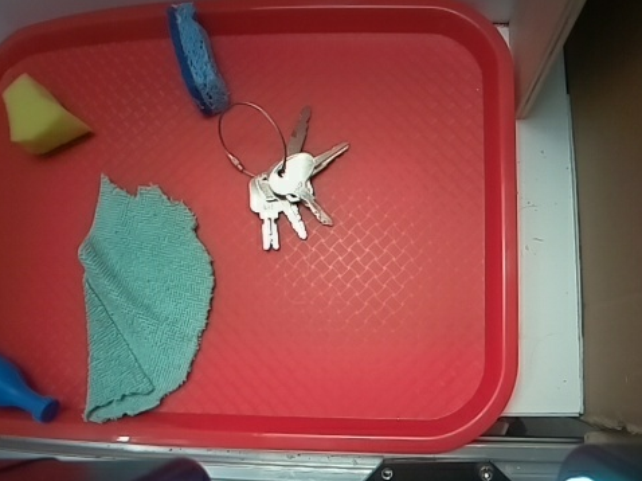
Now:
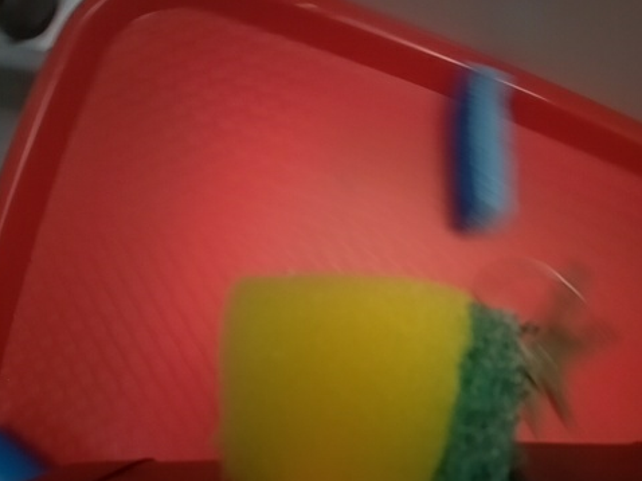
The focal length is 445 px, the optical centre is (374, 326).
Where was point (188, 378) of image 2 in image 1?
[48, 274]
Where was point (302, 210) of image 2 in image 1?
[95, 140]
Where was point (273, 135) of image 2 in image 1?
[68, 102]
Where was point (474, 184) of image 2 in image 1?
[190, 75]
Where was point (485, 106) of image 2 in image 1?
[185, 25]
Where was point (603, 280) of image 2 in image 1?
[327, 111]
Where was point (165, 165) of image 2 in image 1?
[11, 146]
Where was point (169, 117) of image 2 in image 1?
[9, 117]
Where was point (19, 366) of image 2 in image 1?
out of view
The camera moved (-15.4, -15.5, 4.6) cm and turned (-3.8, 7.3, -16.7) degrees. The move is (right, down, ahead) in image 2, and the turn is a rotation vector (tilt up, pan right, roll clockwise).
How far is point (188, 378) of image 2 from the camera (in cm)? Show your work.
Match in image 1: (48, 274)
Lens distortion: too large to triangulate
Depth ≈ 22.4 cm
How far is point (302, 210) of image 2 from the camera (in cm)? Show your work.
Match in image 1: (95, 140)
Lens distortion: too large to triangulate
Depth ≈ 22.6 cm
